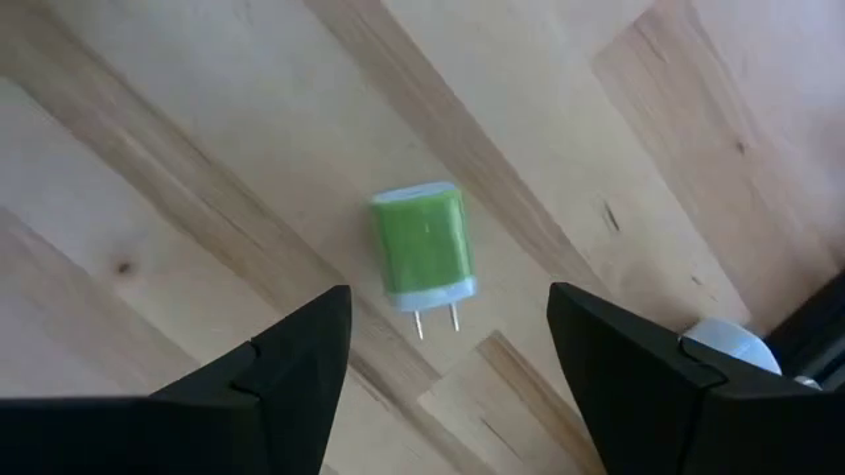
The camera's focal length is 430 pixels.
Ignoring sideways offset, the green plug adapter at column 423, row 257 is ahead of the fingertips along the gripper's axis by 24 mm.
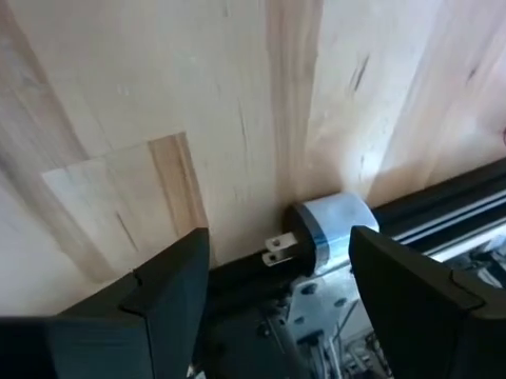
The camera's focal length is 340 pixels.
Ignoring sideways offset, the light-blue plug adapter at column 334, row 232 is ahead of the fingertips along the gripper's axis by 39 mm.
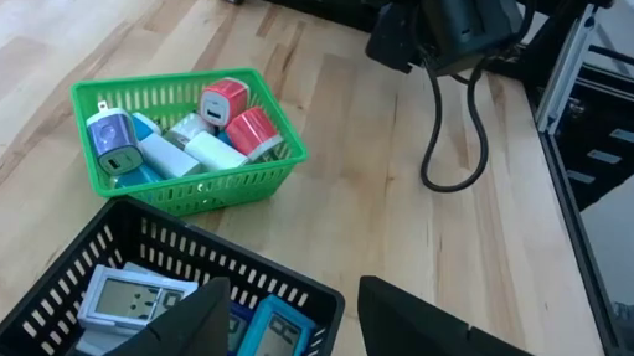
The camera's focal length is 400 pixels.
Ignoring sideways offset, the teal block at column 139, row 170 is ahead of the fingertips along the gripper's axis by 188 mm.
